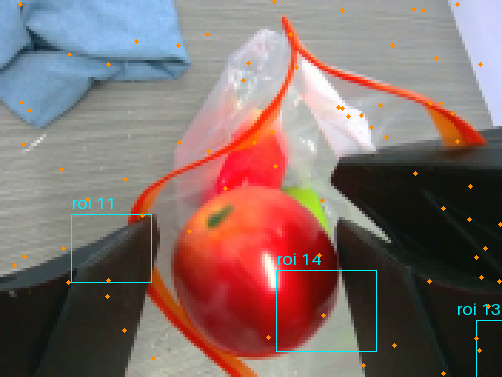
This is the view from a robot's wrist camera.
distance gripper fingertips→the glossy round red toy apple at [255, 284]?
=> about 4.2 centimetres
